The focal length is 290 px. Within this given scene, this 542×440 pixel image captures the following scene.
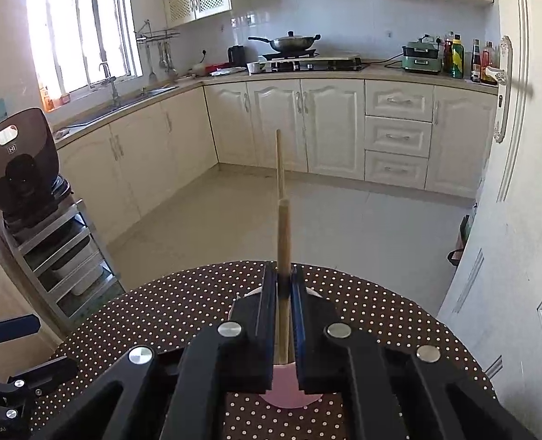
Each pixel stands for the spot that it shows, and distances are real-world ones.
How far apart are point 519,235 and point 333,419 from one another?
47.2 centimetres

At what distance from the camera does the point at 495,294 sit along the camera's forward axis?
0.463m

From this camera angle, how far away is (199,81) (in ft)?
6.397

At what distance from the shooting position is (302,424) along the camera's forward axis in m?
0.219

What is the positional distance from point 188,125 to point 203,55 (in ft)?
3.237

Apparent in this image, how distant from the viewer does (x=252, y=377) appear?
0.231 feet

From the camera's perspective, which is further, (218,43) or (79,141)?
(218,43)

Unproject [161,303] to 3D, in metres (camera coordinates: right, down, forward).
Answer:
(-0.154, 0.118, 0.370)

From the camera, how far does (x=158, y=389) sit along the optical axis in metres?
0.065

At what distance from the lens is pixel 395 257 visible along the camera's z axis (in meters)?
1.288

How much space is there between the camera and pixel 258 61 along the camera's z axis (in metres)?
1.977

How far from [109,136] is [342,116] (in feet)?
4.513

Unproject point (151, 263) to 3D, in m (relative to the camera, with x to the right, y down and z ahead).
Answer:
(-0.659, 0.243, 1.477)

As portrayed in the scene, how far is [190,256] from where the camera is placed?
1.496 meters

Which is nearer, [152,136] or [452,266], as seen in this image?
[452,266]

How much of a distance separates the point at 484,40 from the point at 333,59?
108.4 centimetres

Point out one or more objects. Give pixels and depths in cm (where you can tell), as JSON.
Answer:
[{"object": "cup", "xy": [287, 384]}, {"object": "chopstick", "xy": [283, 226], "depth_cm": 12.5}]

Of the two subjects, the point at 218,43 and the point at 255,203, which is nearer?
the point at 255,203
